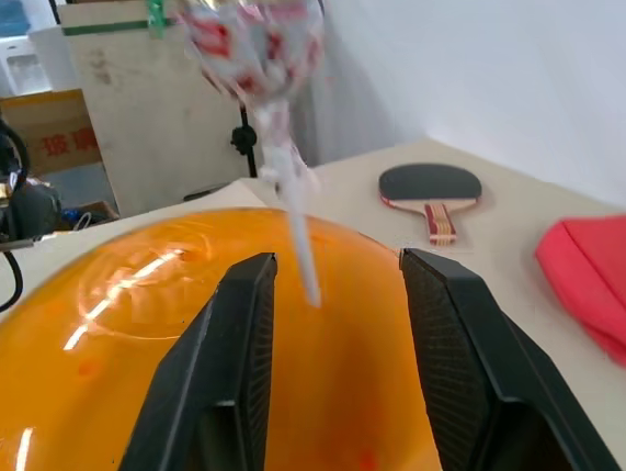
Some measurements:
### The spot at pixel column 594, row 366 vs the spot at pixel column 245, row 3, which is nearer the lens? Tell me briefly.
The spot at pixel column 245, row 3, I think.

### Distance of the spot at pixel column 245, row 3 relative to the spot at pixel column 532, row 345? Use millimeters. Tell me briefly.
Estimated: 91 mm.

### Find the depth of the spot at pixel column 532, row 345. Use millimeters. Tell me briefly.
It's roughly 64 mm from the lens.

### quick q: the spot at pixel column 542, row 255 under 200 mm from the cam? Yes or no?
no

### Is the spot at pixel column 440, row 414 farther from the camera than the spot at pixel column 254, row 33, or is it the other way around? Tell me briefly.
It's the spot at pixel column 254, row 33.

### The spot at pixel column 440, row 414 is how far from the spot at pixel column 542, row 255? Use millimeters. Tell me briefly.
I get 427 mm.

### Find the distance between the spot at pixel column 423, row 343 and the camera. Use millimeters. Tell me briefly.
Maybe 84 mm.

